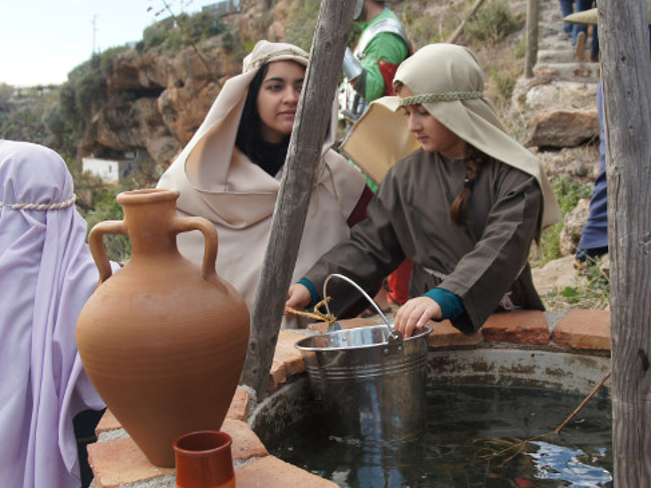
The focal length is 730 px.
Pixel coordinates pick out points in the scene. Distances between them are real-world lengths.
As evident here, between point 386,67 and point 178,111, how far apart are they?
71.8 feet

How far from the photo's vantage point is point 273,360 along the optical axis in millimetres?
2924

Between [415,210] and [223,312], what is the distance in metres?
1.52

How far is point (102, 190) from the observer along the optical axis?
57.1ft

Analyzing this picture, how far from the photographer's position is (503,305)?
140 inches

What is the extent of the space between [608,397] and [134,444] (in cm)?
198

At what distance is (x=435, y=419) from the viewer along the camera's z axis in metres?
3.04

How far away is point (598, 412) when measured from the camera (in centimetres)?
300

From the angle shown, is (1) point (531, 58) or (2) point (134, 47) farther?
(2) point (134, 47)

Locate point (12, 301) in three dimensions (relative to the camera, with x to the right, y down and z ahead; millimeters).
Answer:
(-966, 178, 2282)

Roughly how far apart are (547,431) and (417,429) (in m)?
0.55

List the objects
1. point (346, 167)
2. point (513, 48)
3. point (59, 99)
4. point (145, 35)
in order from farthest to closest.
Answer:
point (59, 99) > point (145, 35) > point (513, 48) > point (346, 167)

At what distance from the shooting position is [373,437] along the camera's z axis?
2703 millimetres

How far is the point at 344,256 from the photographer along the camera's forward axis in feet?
10.8

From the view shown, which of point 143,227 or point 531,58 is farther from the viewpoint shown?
point 531,58

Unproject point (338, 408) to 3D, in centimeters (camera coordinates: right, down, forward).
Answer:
(5, 61, 270)

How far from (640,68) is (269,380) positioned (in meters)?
1.75

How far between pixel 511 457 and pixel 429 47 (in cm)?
170

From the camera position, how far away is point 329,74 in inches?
98.7

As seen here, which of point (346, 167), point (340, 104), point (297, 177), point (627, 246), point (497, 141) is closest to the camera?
point (627, 246)

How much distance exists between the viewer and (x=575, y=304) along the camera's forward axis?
4.73m

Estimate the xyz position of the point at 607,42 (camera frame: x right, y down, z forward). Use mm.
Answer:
(687, -492, 1746)
